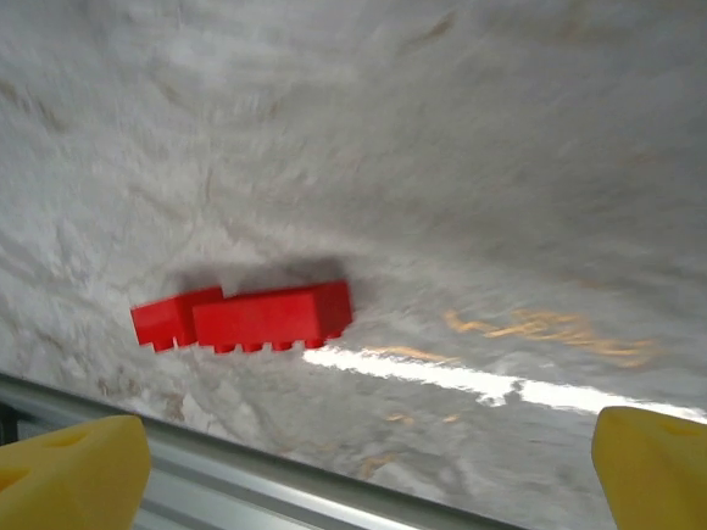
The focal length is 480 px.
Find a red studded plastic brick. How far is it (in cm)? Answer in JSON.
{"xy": [163, 321], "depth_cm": 22.0}
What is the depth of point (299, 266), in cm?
22.3
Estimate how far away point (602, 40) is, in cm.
16.3
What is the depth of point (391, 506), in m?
0.219
